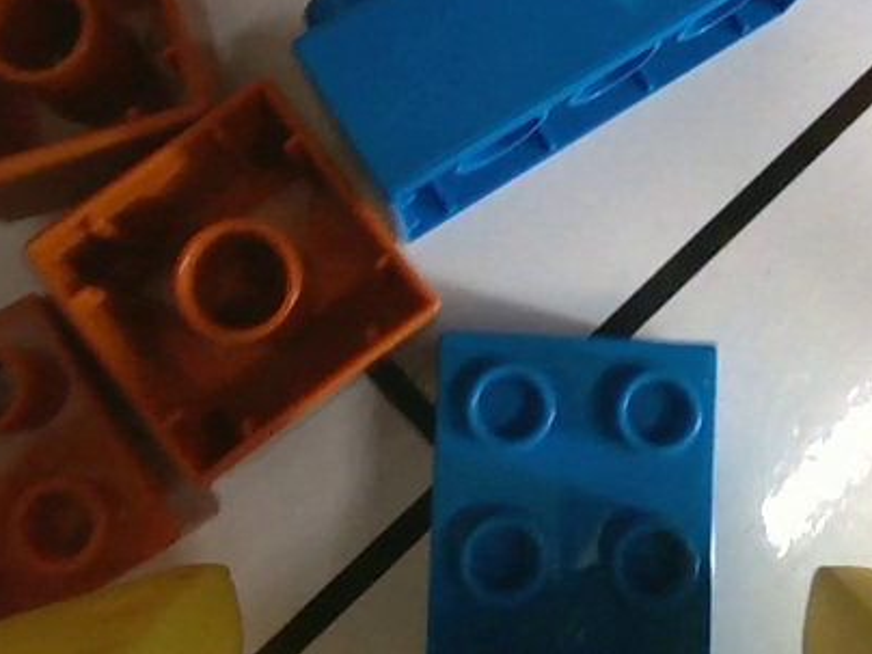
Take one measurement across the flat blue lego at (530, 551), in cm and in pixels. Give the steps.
Actual span ≈ 3.1 cm
Edge pixels: (430, 550), (715, 555)
Span in pixels = sqrt((715 - 430)^2 + (555 - 550)^2) = 285 px
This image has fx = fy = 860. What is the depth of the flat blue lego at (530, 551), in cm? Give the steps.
Depth = focal length * actual span / span in pixels = 860 * 3.1 / 285 = 9.4 cm
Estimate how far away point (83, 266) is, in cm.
9.5
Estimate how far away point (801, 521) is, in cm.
11.4
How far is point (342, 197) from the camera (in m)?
0.096
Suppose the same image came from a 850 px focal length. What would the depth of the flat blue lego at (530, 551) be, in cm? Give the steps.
Depth = focal length * actual span / span in pixels = 850 * 3.1 / 285 = 9.2 cm
